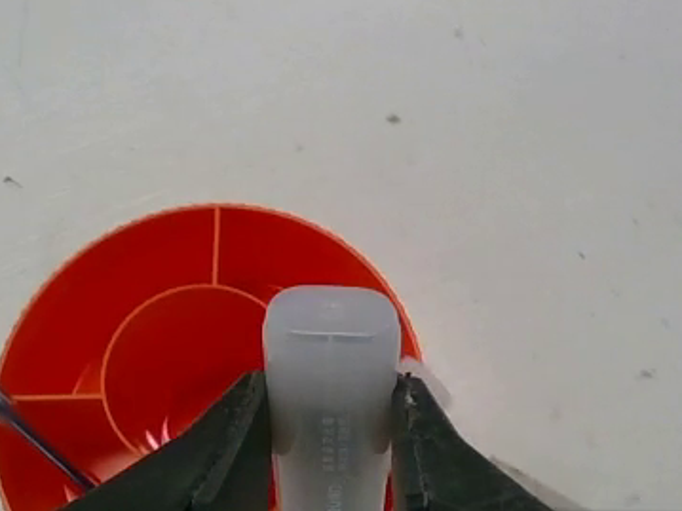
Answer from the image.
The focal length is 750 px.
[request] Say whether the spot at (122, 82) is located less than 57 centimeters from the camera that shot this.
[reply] Yep.
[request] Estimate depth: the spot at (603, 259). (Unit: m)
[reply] Roughly 0.384 meters.
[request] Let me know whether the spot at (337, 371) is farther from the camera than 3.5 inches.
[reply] Yep.
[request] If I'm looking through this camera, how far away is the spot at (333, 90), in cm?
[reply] Roughly 42.2 centimeters.
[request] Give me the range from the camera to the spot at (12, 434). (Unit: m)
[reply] Roughly 0.247 meters.
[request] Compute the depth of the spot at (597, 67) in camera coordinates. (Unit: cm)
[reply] Roughly 43.6 centimeters.
